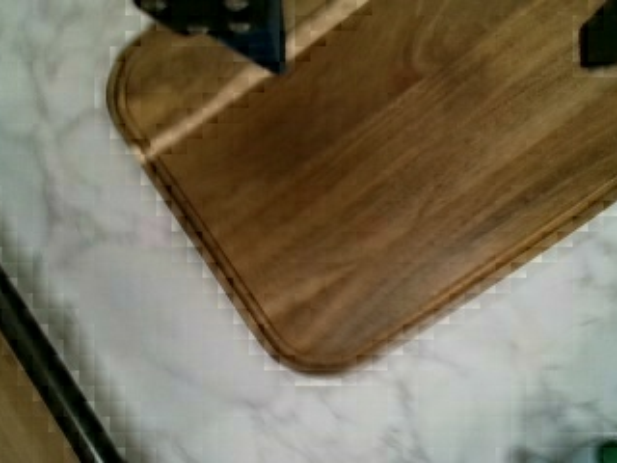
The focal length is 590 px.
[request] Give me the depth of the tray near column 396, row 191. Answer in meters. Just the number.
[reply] 0.433
